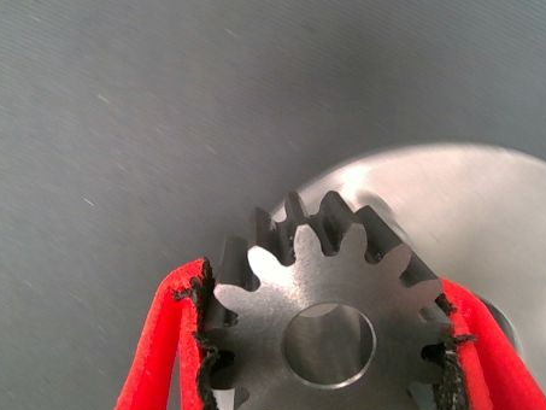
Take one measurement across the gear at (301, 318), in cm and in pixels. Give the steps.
Physical size ≈ 3.9 cm
Opposite edges: (214, 303), (439, 343)
Size in the image = √((439 - 214)² + (343 - 303)²) = 229 px
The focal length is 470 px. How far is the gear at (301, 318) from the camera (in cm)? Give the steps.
Distance from the camera = focal length × physical size / size in the image = 470 × 3.9 / 229 = 8.0 cm
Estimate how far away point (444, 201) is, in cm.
13.0
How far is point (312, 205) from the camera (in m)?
0.130
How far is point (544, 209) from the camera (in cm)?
13.1
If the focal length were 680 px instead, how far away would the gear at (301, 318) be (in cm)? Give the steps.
Distance from the camera = focal length × physical size / size in the image = 680 × 3.9 / 229 = 11.6 cm
